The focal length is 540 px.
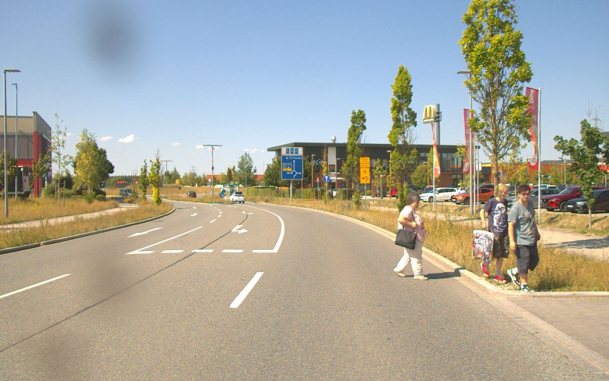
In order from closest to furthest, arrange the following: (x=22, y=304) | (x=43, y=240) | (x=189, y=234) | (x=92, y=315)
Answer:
(x=92, y=315) < (x=22, y=304) < (x=43, y=240) < (x=189, y=234)

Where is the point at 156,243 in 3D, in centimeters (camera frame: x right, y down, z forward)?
(-431, 148, 1561)

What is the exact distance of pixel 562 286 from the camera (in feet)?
27.6

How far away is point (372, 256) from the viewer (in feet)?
41.5

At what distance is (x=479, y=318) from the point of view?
6452 mm

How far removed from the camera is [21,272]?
1071 centimetres

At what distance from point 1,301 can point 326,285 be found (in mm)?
4811

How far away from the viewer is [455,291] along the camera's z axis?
8171 millimetres

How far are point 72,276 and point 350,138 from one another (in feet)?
85.5

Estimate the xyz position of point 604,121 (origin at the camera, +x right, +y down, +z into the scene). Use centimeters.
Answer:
(1352, -297, 2405)

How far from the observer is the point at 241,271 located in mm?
10026

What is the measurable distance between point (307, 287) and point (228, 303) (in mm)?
1593

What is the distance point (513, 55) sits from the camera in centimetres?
1222

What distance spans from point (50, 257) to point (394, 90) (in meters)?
15.5

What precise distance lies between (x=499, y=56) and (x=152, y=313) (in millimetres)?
9221

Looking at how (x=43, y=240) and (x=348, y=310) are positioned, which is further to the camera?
(x=43, y=240)

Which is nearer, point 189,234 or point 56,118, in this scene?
point 189,234

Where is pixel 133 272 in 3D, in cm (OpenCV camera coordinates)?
(-320, 147, 1005)

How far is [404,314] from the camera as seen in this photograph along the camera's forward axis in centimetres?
671

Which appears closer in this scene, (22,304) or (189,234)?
(22,304)

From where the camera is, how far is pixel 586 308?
6.93 meters

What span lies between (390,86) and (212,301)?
59.1 ft

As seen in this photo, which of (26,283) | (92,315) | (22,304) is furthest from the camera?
(26,283)
